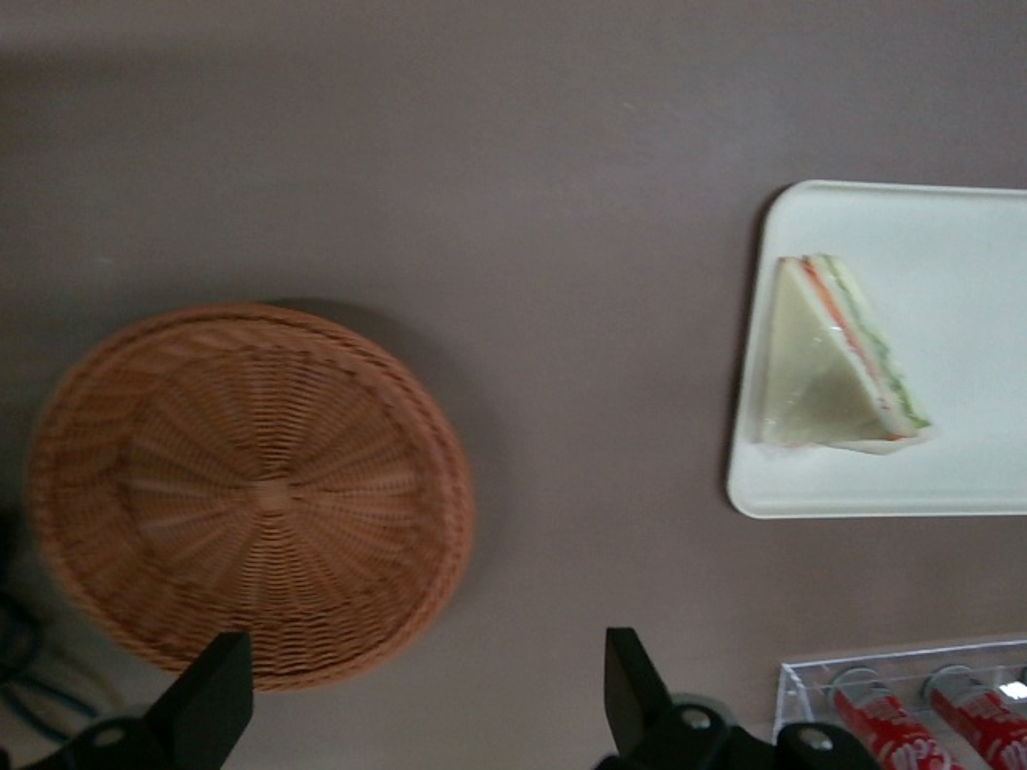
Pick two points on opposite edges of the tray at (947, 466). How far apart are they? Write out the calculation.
Physical size ≈ 27.2 cm
Edges: (876, 185), (876, 515)
Size in pixels = 515 − 185 = 330 px
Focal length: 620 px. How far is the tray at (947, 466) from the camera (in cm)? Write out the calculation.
Distance = focal length × physical size ÷ size in pixels = 620 × 27.2 ÷ 330 = 51.1 cm
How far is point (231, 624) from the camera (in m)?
0.479
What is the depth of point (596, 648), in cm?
54.6
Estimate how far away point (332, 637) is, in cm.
47.9
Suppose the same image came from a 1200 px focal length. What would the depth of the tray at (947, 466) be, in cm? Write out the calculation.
Distance = focal length × physical size ÷ size in pixels = 1200 × 27.2 ÷ 330 = 98.9 cm
